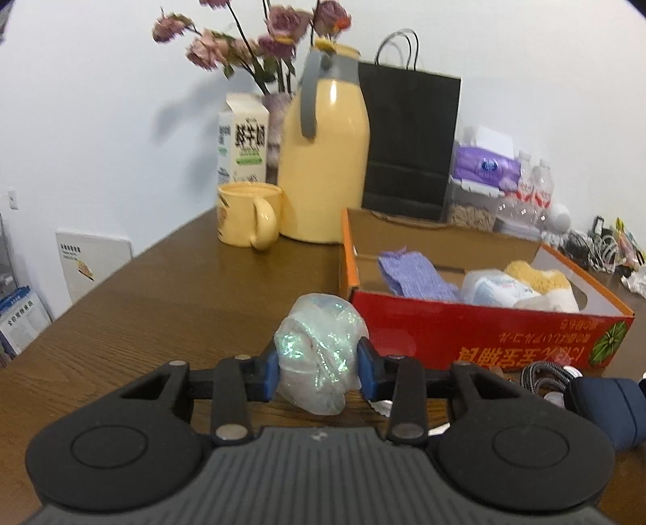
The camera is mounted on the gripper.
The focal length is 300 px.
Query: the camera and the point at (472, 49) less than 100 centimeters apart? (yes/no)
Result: Yes.
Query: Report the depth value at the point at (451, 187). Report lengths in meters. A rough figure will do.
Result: I'd say 0.54 meters.
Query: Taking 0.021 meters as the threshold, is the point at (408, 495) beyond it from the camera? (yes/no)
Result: Yes.
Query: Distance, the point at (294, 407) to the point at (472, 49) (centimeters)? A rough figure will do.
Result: It comes to 77 centimeters.
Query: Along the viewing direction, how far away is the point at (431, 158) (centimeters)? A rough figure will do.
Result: Its depth is about 52 centimeters.
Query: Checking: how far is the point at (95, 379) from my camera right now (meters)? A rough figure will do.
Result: Somewhere near 0.17 meters.
